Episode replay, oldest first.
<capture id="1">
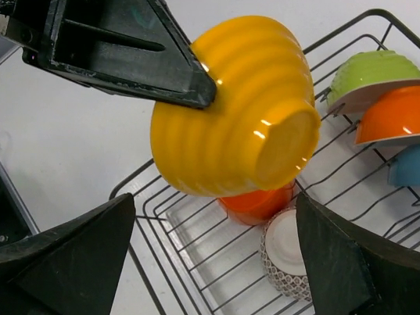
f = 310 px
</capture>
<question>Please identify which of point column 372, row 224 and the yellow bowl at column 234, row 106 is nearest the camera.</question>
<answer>The yellow bowl at column 234, row 106 is the nearer one.</answer>
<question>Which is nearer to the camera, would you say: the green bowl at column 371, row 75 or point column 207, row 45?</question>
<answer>Point column 207, row 45 is closer.</answer>
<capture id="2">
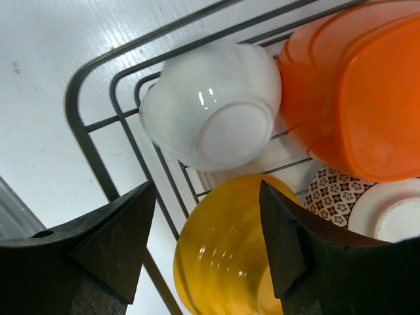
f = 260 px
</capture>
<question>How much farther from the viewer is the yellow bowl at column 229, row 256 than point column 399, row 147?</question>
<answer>My estimate is 23mm.</answer>
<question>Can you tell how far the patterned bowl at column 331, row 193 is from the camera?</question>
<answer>About 201mm.</answer>
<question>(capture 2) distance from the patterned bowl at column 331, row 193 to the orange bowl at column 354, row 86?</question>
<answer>Best guess: 102mm.</answer>
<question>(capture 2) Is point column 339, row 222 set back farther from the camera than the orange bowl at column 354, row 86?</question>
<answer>yes</answer>
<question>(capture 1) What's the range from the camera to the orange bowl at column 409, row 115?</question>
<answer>307mm, roughly.</answer>
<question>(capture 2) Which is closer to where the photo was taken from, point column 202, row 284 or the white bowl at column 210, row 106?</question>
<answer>Looks like the white bowl at column 210, row 106.</answer>
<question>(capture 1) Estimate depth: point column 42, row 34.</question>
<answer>I'd say 159mm.</answer>
